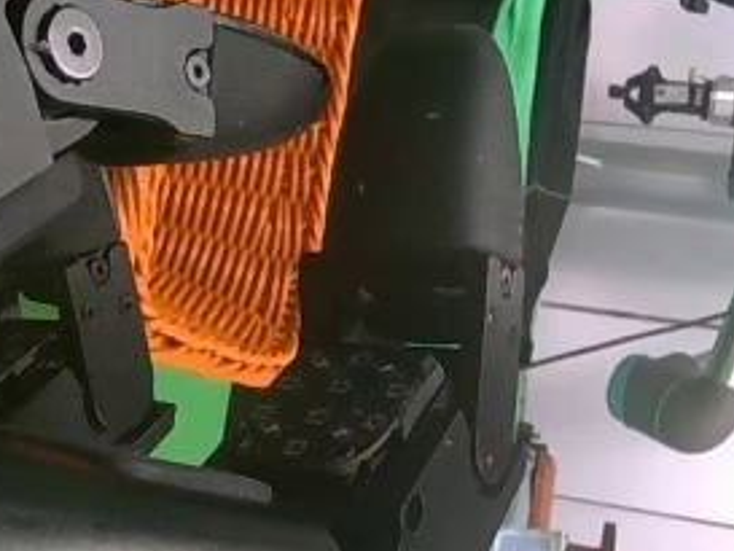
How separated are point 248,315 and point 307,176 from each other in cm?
6.6

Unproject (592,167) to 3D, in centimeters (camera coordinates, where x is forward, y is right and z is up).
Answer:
(166.1, 35.7, 17.0)

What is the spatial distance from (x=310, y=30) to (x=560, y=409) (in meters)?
1.60

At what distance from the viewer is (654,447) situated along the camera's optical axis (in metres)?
1.93

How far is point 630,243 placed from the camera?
6.353 ft

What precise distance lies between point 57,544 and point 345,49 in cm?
40.6

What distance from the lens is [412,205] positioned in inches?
6.07

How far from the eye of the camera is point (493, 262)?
15.3 centimetres

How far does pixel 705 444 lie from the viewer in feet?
4.86

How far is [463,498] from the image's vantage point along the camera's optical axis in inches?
5.97

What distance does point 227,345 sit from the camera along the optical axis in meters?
0.39

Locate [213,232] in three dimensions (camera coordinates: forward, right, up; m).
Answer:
(0.448, -0.065, 0.018)

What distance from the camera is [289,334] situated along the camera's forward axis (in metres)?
0.45

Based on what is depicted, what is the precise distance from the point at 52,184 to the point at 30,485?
50 mm

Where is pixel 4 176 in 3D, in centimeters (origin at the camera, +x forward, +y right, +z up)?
(11.1, -3.8, 1.0)

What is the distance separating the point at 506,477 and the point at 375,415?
3.5 cm

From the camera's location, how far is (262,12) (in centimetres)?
46.5
